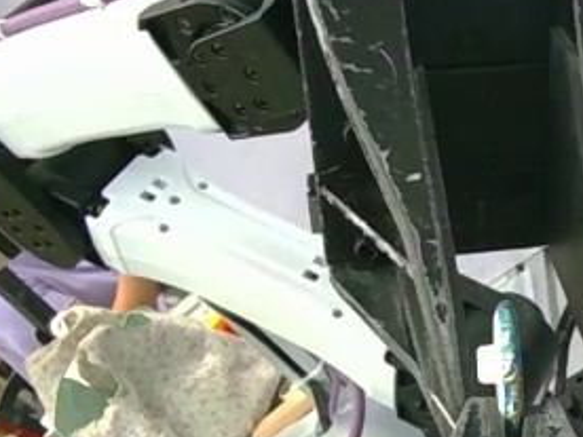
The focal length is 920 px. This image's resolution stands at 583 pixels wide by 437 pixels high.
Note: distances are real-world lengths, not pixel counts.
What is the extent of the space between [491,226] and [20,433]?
16.071 ft

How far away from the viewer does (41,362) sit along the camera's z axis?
0.919 meters

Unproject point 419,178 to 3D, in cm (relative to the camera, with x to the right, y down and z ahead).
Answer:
(2.5, -0.8, 18.2)

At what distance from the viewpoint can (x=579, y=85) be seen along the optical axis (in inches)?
7.30

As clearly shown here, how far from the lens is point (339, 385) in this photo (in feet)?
2.859

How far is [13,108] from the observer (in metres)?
0.489

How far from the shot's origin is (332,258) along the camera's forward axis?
0.768 ft

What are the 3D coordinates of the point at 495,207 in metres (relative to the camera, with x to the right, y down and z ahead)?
(0.052, -0.003, 0.232)

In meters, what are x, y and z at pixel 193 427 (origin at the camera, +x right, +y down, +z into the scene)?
(-0.091, 0.203, 0.919)

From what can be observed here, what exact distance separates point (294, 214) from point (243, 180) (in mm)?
50

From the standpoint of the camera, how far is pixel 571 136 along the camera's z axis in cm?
19.0

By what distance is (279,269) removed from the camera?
0.506m

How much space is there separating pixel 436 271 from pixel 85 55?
0.920 feet

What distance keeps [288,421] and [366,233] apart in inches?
28.04

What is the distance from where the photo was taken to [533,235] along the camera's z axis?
23.5cm

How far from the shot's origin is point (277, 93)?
0.346 m

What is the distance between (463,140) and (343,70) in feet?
0.153
